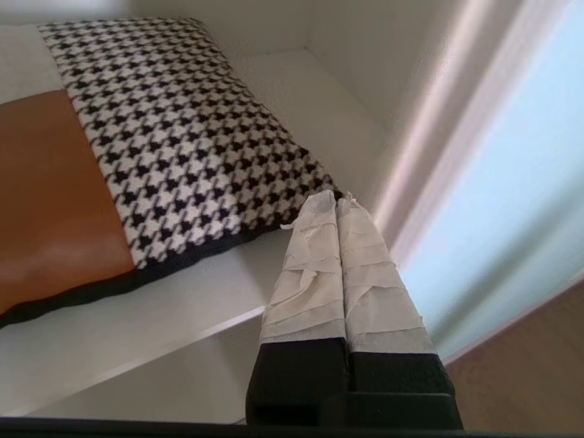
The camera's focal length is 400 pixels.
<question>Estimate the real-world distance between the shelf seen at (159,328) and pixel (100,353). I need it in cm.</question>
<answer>approx. 6.0 cm</answer>
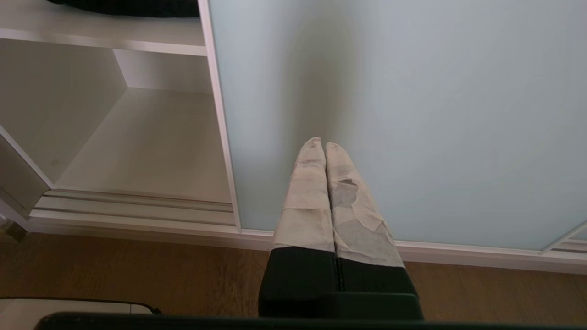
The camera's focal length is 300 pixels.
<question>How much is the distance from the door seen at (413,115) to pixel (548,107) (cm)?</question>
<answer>approx. 21.0 cm</answer>
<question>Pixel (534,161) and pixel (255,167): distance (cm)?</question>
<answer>approx. 54.0 cm</answer>
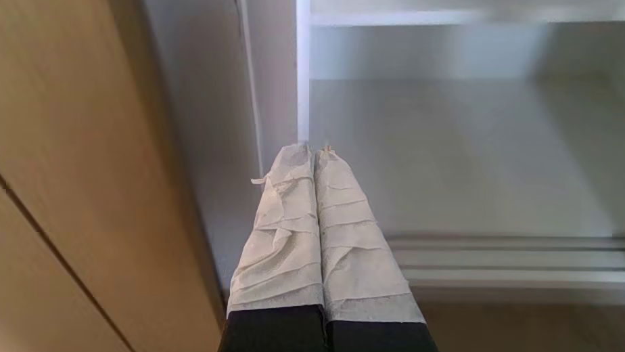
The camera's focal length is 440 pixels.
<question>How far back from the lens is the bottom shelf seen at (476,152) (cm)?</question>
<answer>approx. 112.0 cm</answer>
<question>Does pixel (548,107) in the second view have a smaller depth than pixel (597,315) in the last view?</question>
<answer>yes</answer>
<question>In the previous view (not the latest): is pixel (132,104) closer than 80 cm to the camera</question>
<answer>no</answer>
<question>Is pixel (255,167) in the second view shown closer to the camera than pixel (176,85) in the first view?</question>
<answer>no</answer>
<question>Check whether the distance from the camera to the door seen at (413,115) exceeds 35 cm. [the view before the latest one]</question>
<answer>yes</answer>
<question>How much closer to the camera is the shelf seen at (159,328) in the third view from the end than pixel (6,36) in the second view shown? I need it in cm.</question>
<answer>9.3 cm</answer>
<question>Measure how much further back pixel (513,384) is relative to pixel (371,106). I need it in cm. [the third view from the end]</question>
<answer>approx. 45.8 cm</answer>
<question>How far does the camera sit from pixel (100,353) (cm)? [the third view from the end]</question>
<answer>approx. 39.3 cm</answer>
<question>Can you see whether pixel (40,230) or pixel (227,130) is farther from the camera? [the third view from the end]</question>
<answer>pixel (227,130)</answer>
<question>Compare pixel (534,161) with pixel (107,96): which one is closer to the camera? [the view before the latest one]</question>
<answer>pixel (534,161)</answer>
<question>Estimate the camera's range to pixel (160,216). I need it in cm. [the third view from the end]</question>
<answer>approx. 37.6 cm</answer>
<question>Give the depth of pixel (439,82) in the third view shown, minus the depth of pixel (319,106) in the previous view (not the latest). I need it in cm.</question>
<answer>79.1 cm</answer>
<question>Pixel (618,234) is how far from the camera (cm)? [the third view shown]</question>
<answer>approx. 97.3 cm</answer>
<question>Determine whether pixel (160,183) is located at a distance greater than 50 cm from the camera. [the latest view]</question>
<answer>no</answer>
